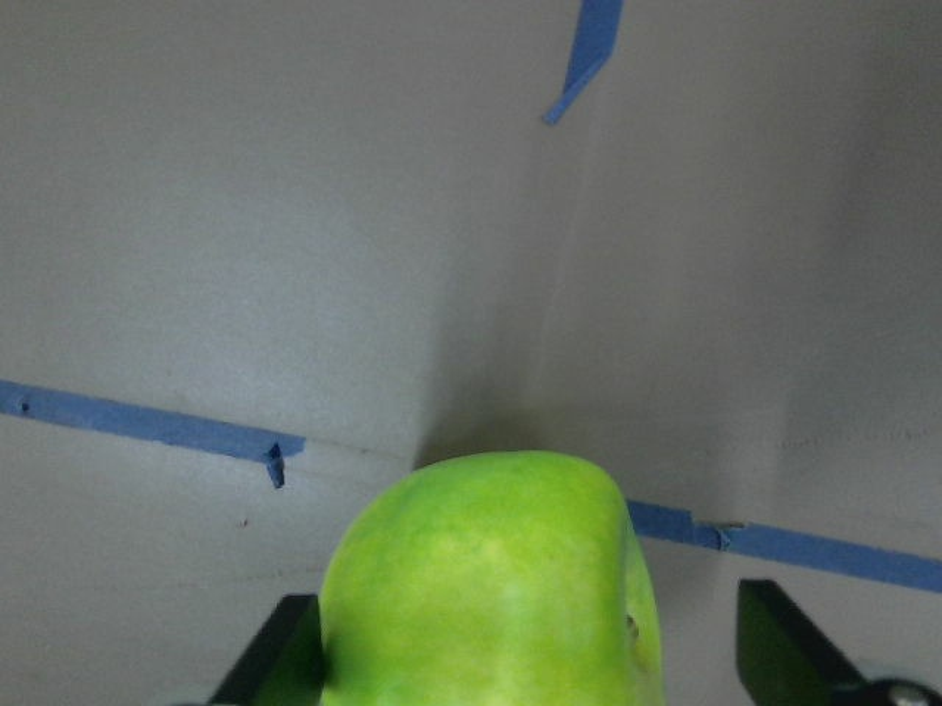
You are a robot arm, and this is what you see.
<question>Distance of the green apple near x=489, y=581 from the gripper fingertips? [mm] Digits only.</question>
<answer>22</answer>
